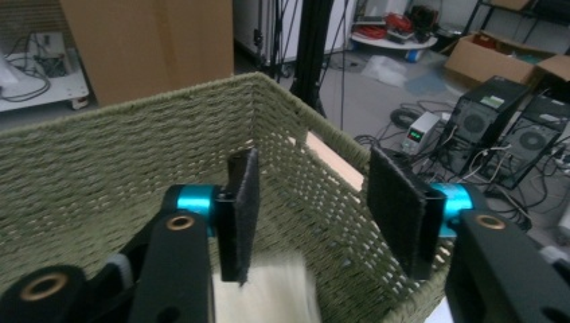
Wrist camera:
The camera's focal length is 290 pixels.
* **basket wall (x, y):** column 121, row 162
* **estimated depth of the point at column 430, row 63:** 2.45 m
